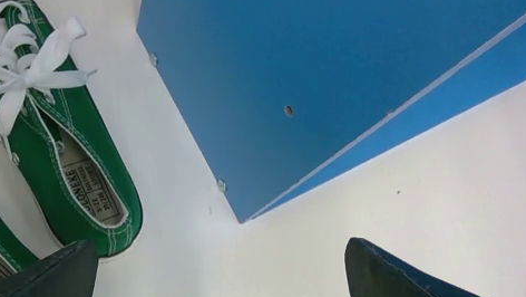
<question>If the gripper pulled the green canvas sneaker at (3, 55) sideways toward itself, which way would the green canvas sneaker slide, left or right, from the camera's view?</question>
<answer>right</answer>
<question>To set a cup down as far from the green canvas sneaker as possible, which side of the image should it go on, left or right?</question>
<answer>right</answer>
